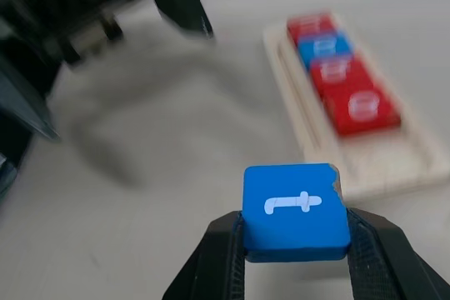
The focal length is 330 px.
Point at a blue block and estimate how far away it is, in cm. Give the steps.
Location: (293, 207)
Edges: (242, 215), (346, 210)
Span in the image = √((346 - 242)² + (215 - 210)²) = 104 px
Actual span ≈ 3.0 cm
Depth = focal length · actual span / span in the image = 330 · 3.0 / 104 = 9.5 cm
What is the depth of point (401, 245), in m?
0.071
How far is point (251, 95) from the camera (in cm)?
19.0
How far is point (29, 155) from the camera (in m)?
0.188
